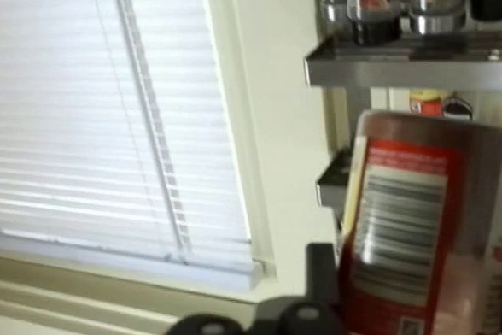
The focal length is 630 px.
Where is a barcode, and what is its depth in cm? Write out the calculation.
Position in the image: (400, 235)
Edge pixels: (386, 299), (406, 170)
Apparent size = √((406 - 386)² + (299 - 170)²) = 131 px
Actual size ≈ 3.0 cm
Distance = focal length × actual size / apparent size = 630 × 3.0 / 131 = 14.4 cm
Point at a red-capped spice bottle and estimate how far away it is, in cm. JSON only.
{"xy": [429, 217], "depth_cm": 14.2}
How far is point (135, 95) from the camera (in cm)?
84.6
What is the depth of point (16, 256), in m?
1.153
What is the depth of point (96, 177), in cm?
96.3
